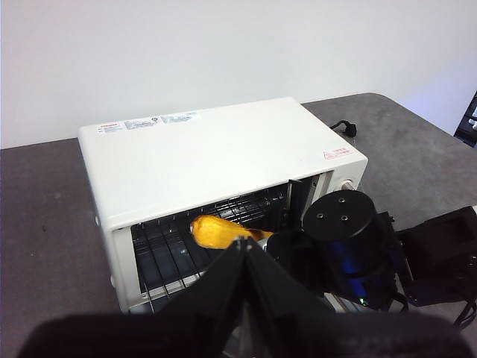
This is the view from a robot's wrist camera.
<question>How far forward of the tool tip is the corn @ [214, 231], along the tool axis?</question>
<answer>0.288 metres</answer>
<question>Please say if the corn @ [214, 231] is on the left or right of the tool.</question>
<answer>left</answer>
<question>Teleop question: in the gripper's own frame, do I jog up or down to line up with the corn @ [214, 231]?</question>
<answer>down</answer>
